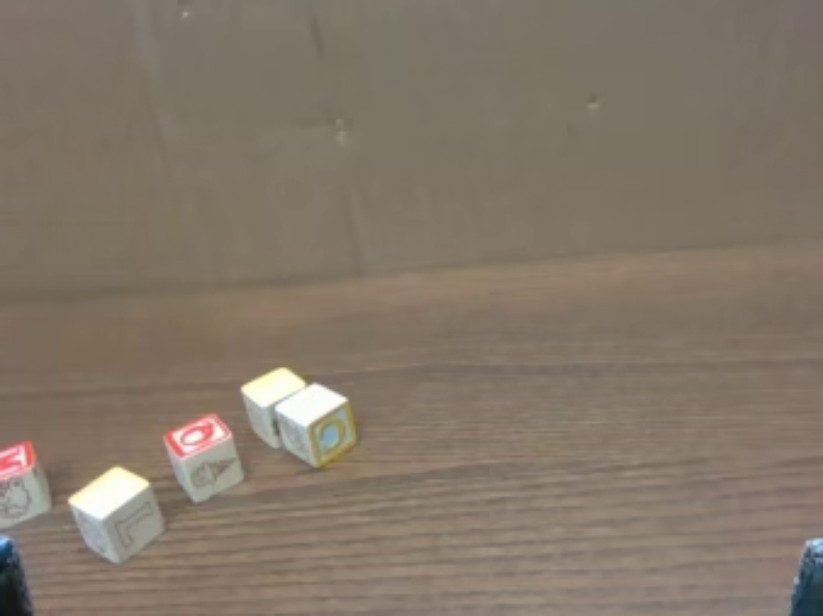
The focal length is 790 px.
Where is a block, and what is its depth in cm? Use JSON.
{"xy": [115, 510], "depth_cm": 37.6}
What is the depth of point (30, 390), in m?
0.564
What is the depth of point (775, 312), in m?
0.490
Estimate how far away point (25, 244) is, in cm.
71.6
